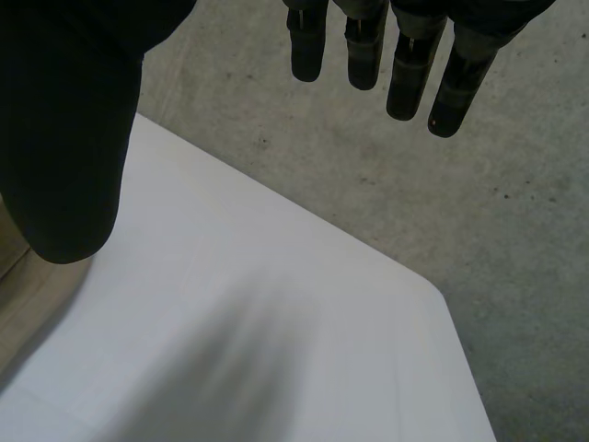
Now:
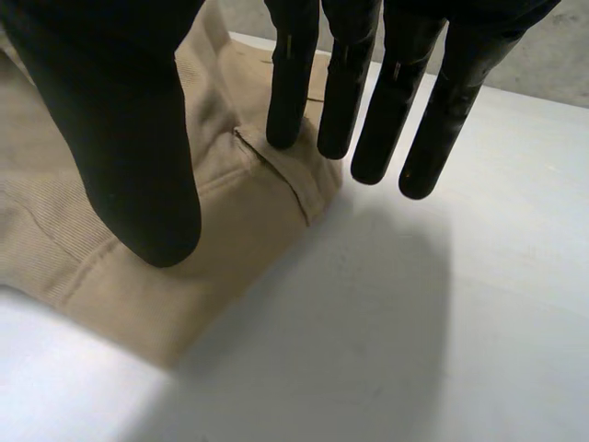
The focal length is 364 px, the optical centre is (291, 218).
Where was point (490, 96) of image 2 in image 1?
[309, 222]
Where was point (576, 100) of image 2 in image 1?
[370, 242]
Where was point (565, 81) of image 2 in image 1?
[364, 225]
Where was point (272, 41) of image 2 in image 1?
[146, 120]
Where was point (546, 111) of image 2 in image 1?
[343, 247]
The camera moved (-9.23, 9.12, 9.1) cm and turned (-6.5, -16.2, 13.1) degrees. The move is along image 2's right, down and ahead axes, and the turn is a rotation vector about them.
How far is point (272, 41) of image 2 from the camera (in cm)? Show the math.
Match in image 1: (146, 120)
Lens distortion: small
Corrected for the turn = (146, 120) rotated by (6.5, 16.2, -13.1) degrees = (231, 107)
Shift in y = 107 - 41 = 66 px
Pixels from centre = 107 - 218 = -111 px
Depth = (focal length · move down - pixels from centre · move ahead) / shift = (364 · 9.12 - (-111) · 9.1) / 66 = (3319.68 - (-1010.1)) / 66 = 4329.78 / 66 = 65.6 cm
